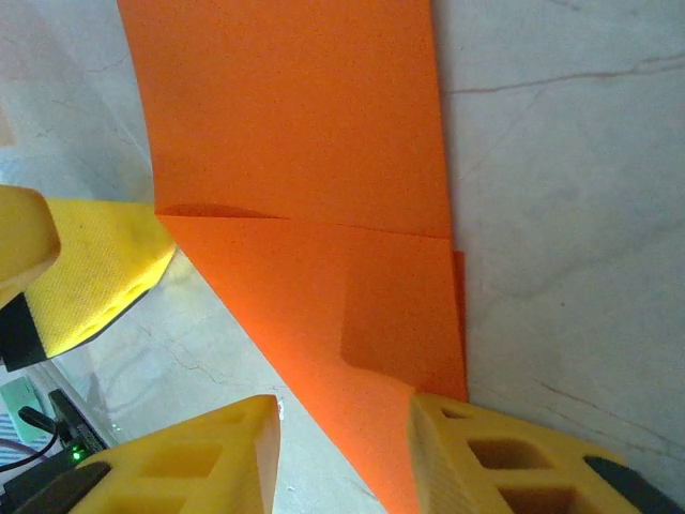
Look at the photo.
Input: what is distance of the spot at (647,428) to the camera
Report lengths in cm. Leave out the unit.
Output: 6.2
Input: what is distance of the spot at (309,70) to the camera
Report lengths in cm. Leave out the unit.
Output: 8.1
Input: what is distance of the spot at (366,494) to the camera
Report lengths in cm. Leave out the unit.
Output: 11.7
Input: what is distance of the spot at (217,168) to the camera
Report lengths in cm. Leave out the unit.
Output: 11.1
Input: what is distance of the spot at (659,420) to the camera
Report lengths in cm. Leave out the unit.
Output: 6.0
